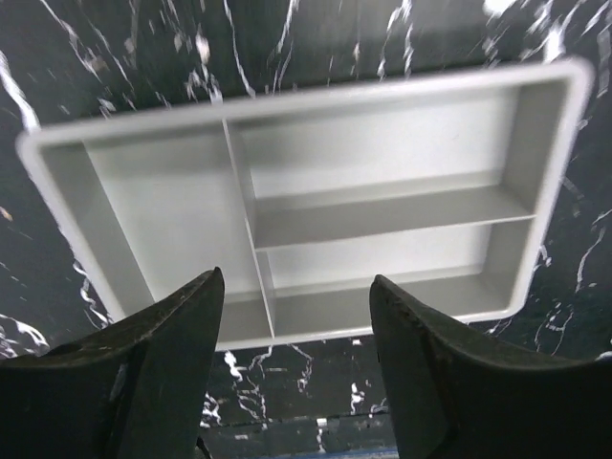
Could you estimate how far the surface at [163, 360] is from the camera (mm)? 84
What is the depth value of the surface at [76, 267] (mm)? 232
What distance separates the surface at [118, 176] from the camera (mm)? 199
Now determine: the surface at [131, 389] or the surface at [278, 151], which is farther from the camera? surface at [278, 151]
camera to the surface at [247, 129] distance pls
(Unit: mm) 188
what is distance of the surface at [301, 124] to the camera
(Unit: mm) 187
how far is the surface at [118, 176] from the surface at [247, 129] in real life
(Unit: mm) 74
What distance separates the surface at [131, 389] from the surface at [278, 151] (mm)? 146
